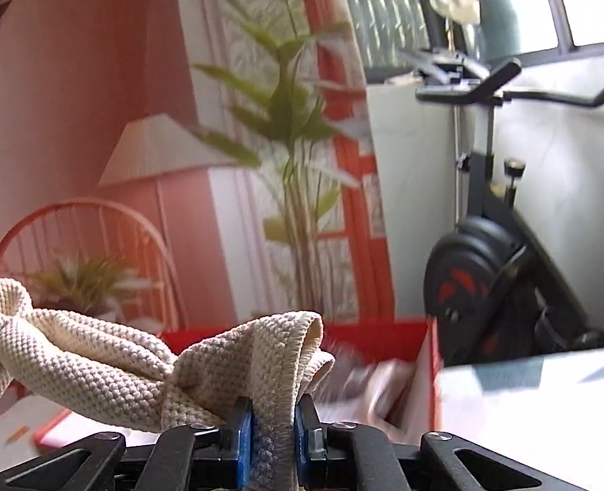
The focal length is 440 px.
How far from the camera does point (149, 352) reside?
0.552ft

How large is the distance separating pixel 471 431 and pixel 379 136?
3.644 feet

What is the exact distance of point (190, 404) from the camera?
149 mm

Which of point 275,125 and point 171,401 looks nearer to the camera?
point 171,401

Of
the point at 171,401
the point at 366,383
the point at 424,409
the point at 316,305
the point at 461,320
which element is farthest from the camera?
the point at 461,320

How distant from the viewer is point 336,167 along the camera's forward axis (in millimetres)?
985

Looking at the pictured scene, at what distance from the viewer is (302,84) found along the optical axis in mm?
935

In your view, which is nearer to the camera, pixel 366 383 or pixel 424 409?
pixel 424 409

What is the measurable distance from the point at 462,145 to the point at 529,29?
50.4 cm

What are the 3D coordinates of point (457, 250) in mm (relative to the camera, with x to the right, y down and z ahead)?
(436, 5, 1178)

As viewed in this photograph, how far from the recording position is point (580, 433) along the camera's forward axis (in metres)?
0.363

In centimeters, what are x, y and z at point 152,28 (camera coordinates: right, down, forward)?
(-30.5, -47.3, 81.5)

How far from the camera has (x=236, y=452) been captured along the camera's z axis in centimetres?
8.8

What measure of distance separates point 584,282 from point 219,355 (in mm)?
1250

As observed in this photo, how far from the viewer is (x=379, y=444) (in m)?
0.085

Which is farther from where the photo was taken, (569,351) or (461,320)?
(461,320)

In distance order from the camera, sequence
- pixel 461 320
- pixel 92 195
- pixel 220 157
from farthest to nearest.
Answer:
pixel 461 320 > pixel 220 157 > pixel 92 195

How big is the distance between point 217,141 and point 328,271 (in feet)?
1.259

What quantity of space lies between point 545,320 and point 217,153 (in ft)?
2.359

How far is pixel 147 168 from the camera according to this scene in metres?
0.855

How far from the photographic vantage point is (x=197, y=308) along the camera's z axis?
932 millimetres

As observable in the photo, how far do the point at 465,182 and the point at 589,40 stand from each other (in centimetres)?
66.7

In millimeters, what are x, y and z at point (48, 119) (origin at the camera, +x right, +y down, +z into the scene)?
(-512, -276, 772)
